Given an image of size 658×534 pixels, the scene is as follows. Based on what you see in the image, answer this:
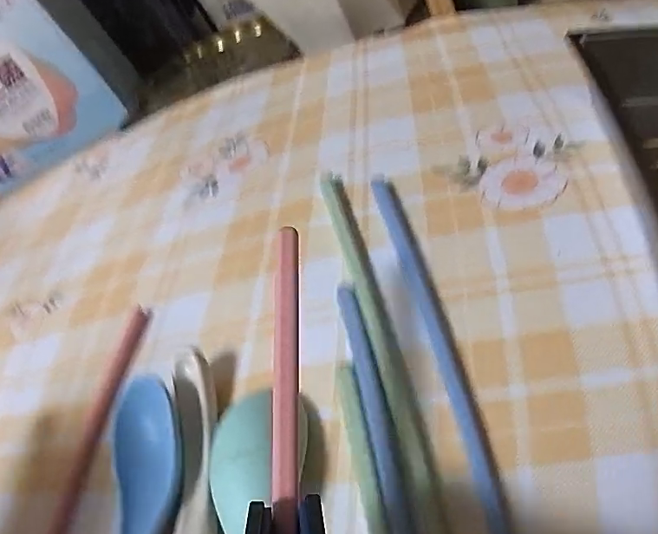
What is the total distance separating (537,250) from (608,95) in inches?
2.85

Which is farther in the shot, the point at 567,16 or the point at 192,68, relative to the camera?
the point at 192,68

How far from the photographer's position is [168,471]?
0.566 feet

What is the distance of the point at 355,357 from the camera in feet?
0.632

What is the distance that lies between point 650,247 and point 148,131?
1.307 ft

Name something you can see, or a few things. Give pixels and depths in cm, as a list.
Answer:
- green spoon (244, 458): 16.3 cm
- cream spoon (196, 388): 20.0 cm
- pink chopstick (87, 458): 21.2 cm
- blue spoon (140, 475): 17.8 cm

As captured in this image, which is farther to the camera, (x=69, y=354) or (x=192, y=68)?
(x=192, y=68)

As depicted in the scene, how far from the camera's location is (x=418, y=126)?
0.937 feet

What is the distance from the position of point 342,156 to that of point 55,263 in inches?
8.68

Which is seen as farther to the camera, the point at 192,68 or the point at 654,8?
the point at 192,68

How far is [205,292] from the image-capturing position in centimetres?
25.7

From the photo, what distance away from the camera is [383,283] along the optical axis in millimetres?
216

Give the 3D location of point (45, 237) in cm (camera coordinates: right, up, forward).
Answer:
(-22.8, 3.4, 39.6)

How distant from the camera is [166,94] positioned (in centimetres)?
57.1

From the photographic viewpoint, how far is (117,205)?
0.370m

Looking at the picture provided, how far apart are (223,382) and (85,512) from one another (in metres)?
0.083

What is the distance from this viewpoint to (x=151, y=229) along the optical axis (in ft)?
1.053

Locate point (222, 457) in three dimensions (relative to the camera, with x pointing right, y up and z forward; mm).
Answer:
(-35, -62, 167)
